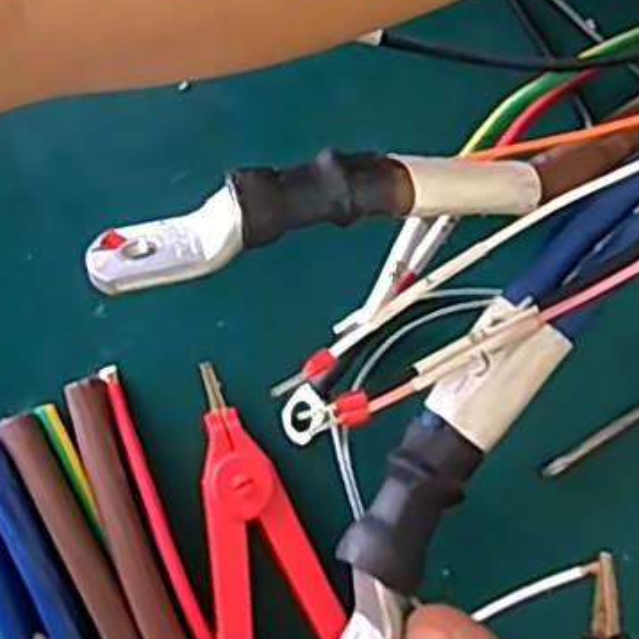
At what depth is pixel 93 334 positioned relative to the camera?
0.28m

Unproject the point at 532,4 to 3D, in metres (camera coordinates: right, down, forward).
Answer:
(0.062, -0.091, 0.287)

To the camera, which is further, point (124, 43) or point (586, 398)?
point (586, 398)

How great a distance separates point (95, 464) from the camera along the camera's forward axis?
26.7 centimetres

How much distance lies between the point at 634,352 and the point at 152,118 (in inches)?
5.81

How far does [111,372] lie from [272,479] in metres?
0.05

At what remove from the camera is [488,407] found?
9.19 inches

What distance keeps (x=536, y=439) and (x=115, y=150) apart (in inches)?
5.49

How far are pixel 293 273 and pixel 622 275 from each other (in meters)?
0.09

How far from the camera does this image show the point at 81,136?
0.914 feet

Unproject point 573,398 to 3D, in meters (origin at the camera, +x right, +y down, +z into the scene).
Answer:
(0.068, 0.020, 0.285)

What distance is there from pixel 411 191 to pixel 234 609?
0.369 ft

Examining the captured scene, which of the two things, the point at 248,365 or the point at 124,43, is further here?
the point at 248,365

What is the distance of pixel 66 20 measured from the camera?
0.551 ft

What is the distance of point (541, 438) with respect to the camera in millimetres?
284

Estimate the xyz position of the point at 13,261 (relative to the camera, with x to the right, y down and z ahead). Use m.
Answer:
(-0.084, -0.016, 0.275)

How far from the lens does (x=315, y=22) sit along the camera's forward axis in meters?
0.20

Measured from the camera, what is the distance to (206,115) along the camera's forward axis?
0.924ft

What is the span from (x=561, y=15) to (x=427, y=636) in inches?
7.15

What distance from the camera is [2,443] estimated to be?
26.5cm
